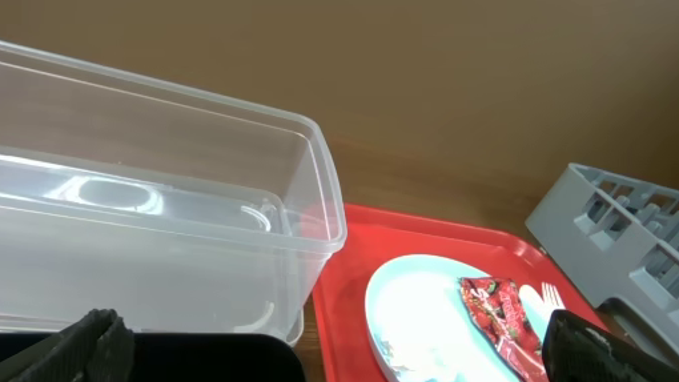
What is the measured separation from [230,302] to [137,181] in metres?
0.186

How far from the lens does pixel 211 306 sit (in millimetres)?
268

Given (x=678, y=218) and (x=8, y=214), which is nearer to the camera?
(x=8, y=214)

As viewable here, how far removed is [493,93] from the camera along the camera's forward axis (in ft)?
2.176

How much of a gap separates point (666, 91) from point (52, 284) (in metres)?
0.894

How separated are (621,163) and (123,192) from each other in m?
0.833

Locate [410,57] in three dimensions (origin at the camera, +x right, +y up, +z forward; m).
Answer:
(0.100, 0.187, 0.603)

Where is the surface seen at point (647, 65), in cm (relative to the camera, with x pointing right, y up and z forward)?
(50.0, 20.3, 69.0)

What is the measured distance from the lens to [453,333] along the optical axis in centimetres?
36.2

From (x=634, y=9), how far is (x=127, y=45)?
71.3cm

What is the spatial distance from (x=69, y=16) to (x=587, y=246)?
0.664 m

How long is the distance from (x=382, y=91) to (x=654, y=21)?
0.433 metres

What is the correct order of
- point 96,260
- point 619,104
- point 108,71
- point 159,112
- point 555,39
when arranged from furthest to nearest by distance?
point 619,104 → point 555,39 → point 159,112 → point 108,71 → point 96,260

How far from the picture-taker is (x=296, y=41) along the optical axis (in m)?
0.560

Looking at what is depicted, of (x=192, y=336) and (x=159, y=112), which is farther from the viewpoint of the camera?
(x=159, y=112)

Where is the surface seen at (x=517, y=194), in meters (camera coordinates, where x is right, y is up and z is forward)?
(0.286, -0.006, 0.697)

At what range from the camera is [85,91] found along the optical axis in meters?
0.344

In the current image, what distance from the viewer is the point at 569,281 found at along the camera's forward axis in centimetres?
51.6

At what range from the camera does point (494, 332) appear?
1.198 ft

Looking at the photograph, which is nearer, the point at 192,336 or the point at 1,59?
the point at 192,336

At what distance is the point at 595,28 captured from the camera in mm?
633

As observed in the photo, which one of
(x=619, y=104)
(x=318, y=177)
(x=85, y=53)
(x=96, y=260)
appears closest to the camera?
(x=96, y=260)

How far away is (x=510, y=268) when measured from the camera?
48.7 centimetres
